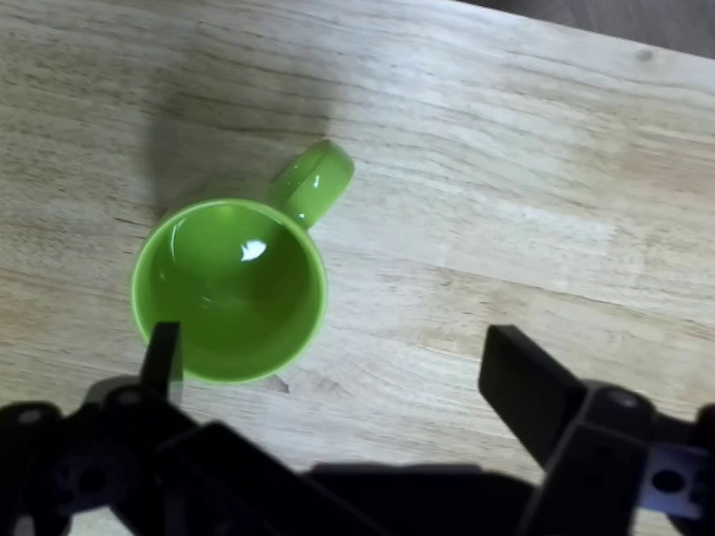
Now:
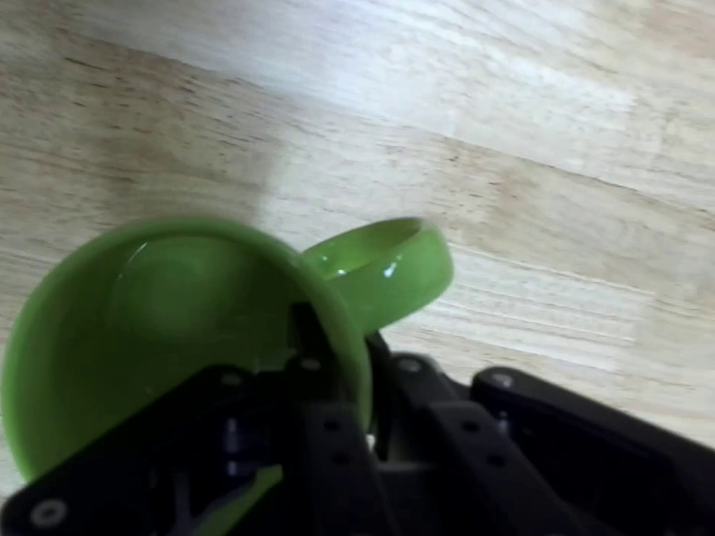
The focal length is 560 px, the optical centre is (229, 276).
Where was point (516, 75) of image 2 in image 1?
[501, 214]
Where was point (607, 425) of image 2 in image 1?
on the gripper
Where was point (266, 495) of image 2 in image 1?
on the gripper
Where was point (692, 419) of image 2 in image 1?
hidden
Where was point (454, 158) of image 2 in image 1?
[447, 283]
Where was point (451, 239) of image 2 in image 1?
[447, 348]
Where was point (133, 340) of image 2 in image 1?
hidden
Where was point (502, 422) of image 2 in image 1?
on the gripper
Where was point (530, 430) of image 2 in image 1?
on the gripper
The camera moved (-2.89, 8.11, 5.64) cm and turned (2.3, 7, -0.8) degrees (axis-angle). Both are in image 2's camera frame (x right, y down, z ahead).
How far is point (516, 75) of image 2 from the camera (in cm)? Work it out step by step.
Same point in image 1: (501, 214)
Lens distortion: small
Without the rotation = (501, 214) rotated by (-2.3, -7, 0.8) degrees = (421, 242)
Shift in y = 242 - 75 = 167 px
Pixels from centre = 242 - 276 = -34 px
Depth = (focal length * move down - pixels from centre * move ahead) / shift = (560 * 8.11 - (-34) * 5.64) / 167 = (4541.6 - (-191.76)) / 167 = 4733.36 / 167 = 28.3 cm
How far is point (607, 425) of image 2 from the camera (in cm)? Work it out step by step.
Same point in image 1: it moves with the camera, so can't triangulate
Depth by eye ≈ 10.5 cm
